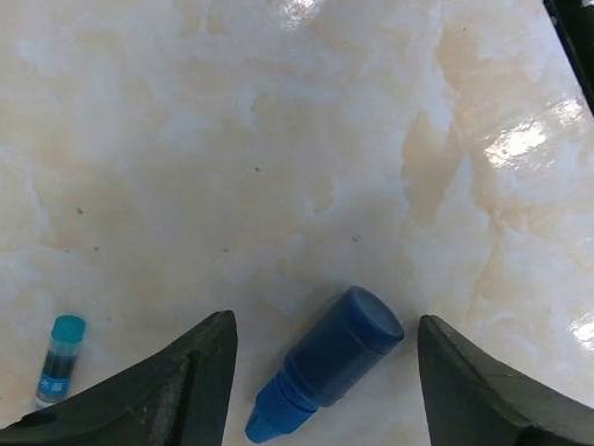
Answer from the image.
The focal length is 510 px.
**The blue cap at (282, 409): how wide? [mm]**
15

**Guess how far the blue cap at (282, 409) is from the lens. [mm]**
148

